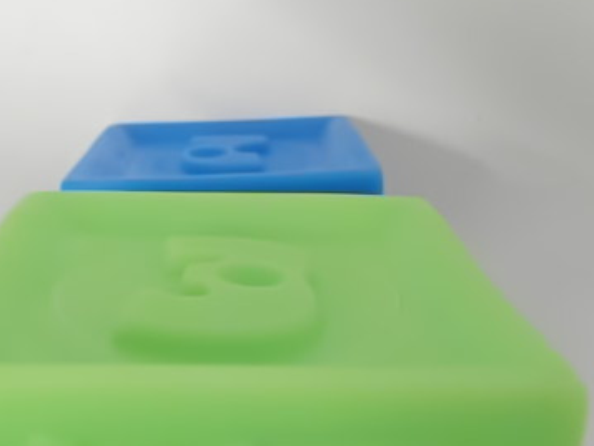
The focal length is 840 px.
(1) The spot at (x=518, y=133) is how far from the camera?
Solution: ~19.1 centimetres
(2) Based on this photo, what's the distance between the spot at (x=253, y=72) and the spot at (x=581, y=192)?
Solution: ~7.8 centimetres
(3) For this image, is the camera closer to the spot at (x=123, y=421) or not, when compared with the spot at (x=581, y=192)? Yes or no?
Solution: yes
(4) Depth check: which is nearer the camera, the spot at (x=283, y=170) or the spot at (x=108, y=70)?
Solution: the spot at (x=283, y=170)
(5) Estimate the camera's range to the spot at (x=445, y=180).
Solution: ~19.3 centimetres
(6) Camera-to-spot at (x=253, y=72) range?
Solution: ~18.4 centimetres
(7) From the spot at (x=283, y=170), how far is the spot at (x=108, y=70)?
Solution: ~5.8 centimetres
